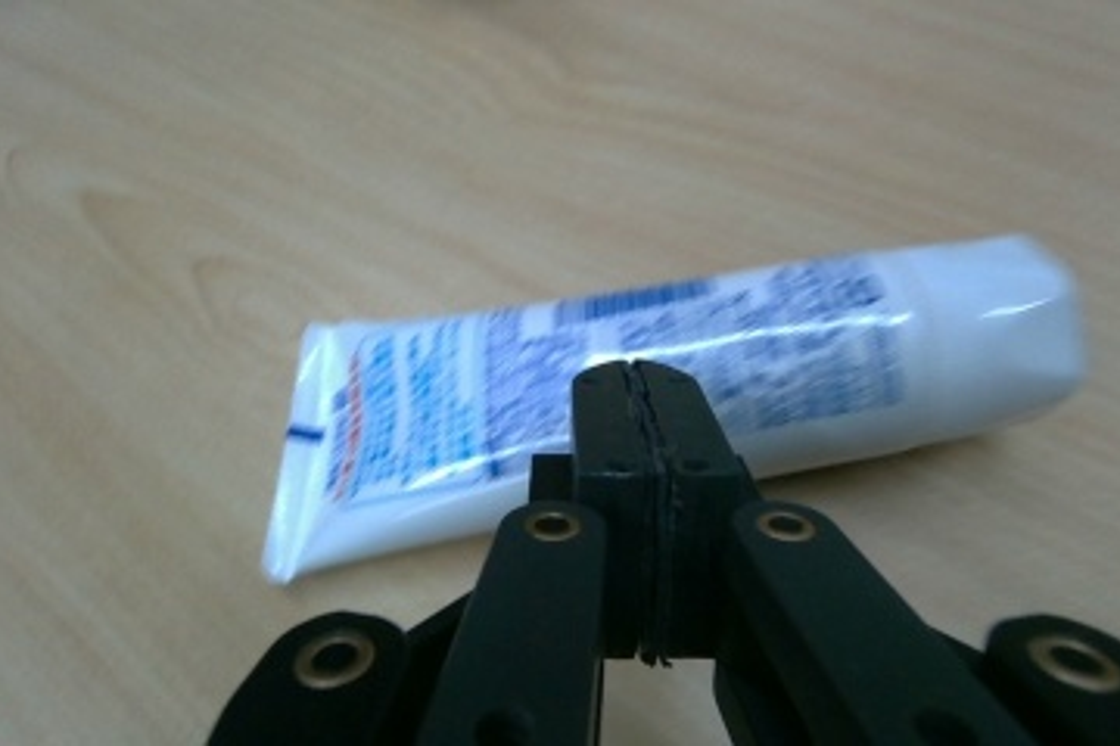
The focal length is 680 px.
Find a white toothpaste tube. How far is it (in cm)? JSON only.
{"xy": [863, 355], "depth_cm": 12.0}
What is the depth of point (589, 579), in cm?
6.4
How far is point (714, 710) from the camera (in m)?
0.122
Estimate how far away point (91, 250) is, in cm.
19.9
